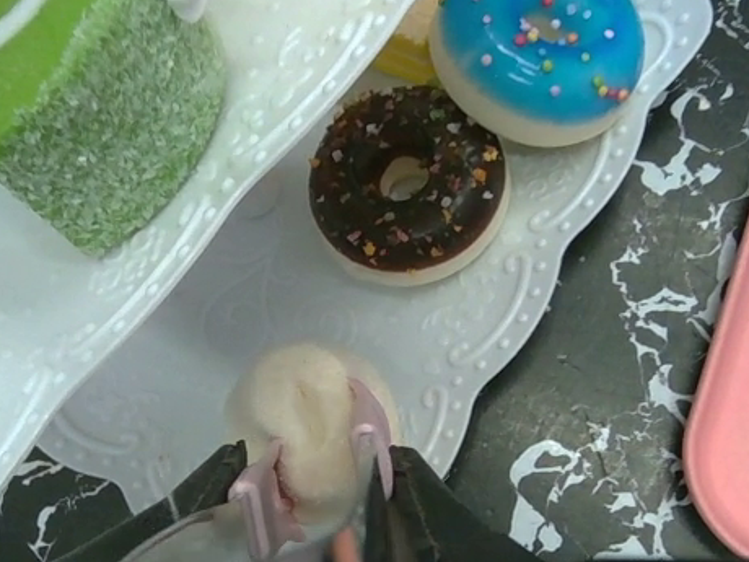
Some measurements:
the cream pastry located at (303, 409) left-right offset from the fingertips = left by 0.2cm
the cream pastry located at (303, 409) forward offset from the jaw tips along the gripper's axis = 1.0cm
